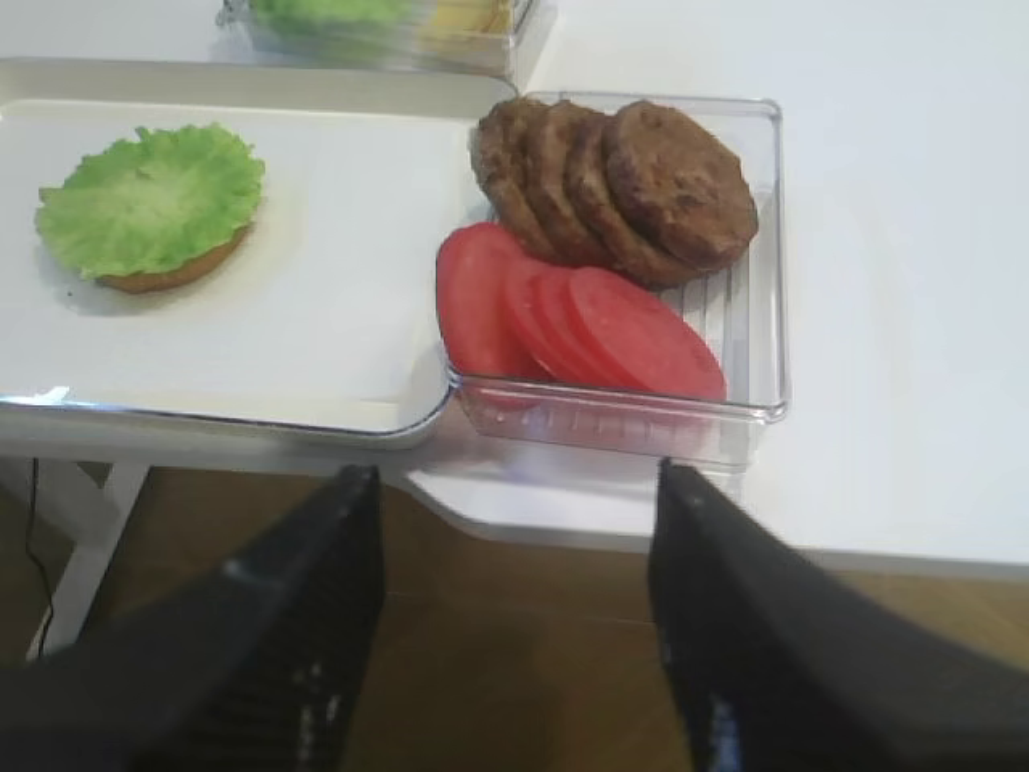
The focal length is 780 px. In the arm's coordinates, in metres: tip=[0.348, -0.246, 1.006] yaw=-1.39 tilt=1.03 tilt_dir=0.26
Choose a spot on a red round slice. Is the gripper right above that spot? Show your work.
Red round slice: pixel (623, 325)
Where the gripper would land: (585, 760)
Error right in the picture ≈ 0.027 m
Error up in the picture ≈ 0.157 m
Picture right, in the arm's axes = (cos(yaw), sin(yaw)) = (cos(-1.39), sin(-1.39)) = (0.180, -0.984)
Picture up, in the arm's axes = (-sin(yaw), cos(yaw)) = (0.984, 0.180)
Move = error right × picture right + error up × picture up = 0.027 × (0.180, -0.984) + 0.157 × (0.984, 0.180) = (0.159, 0.002) m
Target = tip + move = (0.348, -0.246) + (0.159, 0.002) = (0.507, -0.244) m
Distance to move = √(0.159² + 0.002²) = 0.159 m
Lined up (within 0.02 m)? 0.159 ≥ 0.02, so no
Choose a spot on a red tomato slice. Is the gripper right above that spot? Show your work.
Red tomato slice: pixel (473, 261)
Where the gripper would land: (585, 760)
Error right in the picture ≈ -0.033 m
Error up in the picture ≈ 0.174 m
Picture right, in the arm's axes = (cos(yaw), sin(yaw)) = (cos(-1.39), sin(-1.39)) = (0.180, -0.984)
Picture up, in the arm's axes = (-sin(yaw), cos(yaw)) = (0.984, 0.180)
Move = error right × picture right + error up × picture up = -0.033 × (0.180, -0.984) + 0.174 × (0.984, 0.180) = (0.165, 0.064) m
Target = tip + move = (0.348, -0.246) + (0.165, 0.064) = (0.513, -0.182) m
Distance to move = √(0.165² + 0.064²) = 0.177 m
Lined up (within 0.02 m)? 0.177 ≥ 0.02, so no
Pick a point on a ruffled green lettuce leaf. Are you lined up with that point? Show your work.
Ruffled green lettuce leaf: pixel (145, 205)
Where the gripper would land: (585, 760)
Error right in the picture ≈ -0.219 m
Error up in the picture ≈ 0.268 m
Picture right, in the arm's axes = (cos(yaw), sin(yaw)) = (cos(-1.39), sin(-1.39)) = (0.180, -0.984)
Picture up, in the arm's axes = (-sin(yaw), cos(yaw)) = (0.984, 0.180)
Move = error right × picture right + error up × picture up = -0.219 × (0.180, -0.984) + 0.268 × (0.984, 0.180) = (0.224, 0.264) m
Target = tip + move = (0.348, -0.246) + (0.224, 0.264) = (0.572, 0.018) m
Distance to move = √(0.224² + 0.264²) = 0.346 m
Lined up (within 0.02 m)? 0.346 ≥ 0.02, so no
